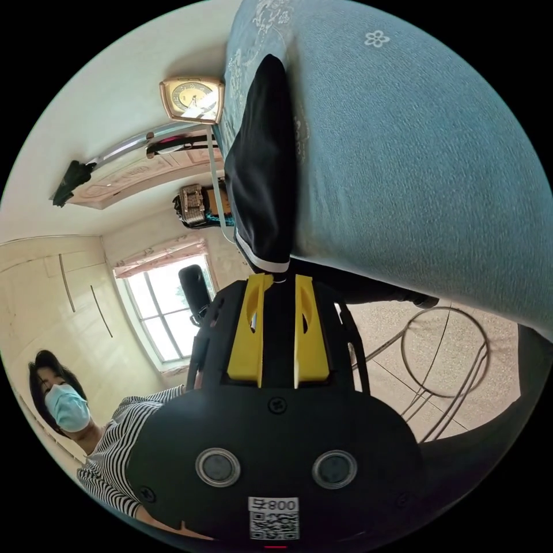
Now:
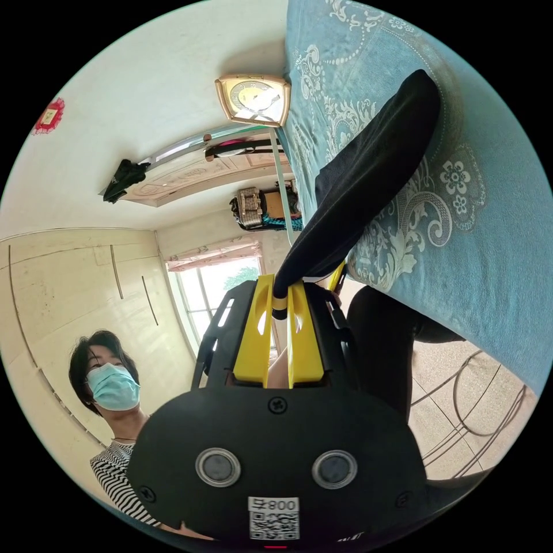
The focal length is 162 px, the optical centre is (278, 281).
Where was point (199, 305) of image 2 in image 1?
[150, 311]
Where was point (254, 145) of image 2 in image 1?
[192, 141]
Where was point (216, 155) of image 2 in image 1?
[156, 152]
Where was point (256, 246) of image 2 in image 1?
[201, 244]
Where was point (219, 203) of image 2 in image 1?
[163, 201]
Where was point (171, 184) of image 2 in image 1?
[115, 184]
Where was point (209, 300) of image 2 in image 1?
[161, 305]
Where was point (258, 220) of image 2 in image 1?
[201, 217]
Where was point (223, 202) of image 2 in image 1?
[167, 200]
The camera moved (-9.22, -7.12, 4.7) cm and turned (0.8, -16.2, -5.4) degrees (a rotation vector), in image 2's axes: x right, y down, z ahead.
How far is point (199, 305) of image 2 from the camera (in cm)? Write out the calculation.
In image 1: (150, 311)
Lens distortion: too large to triangulate
Depth by eye: about 319.5 cm
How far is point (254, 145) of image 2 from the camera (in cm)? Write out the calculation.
In image 1: (192, 141)
Lens distortion: too large to triangulate
Depth by eye: about 77.9 cm
